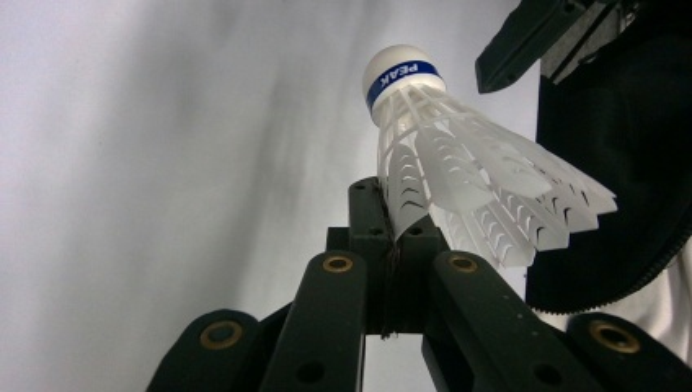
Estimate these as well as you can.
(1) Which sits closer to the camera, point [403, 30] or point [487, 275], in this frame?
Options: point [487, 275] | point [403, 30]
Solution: point [487, 275]
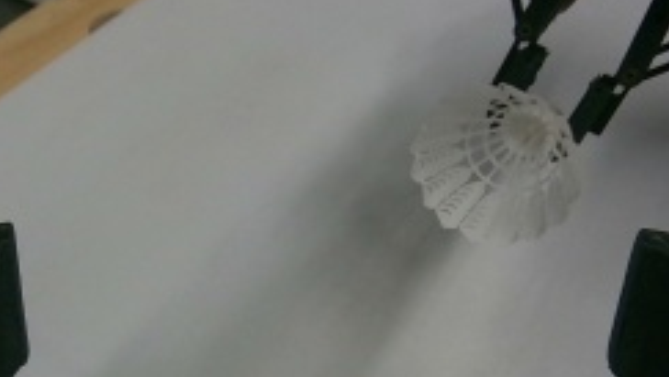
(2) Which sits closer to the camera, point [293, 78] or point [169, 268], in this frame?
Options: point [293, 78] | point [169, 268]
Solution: point [169, 268]
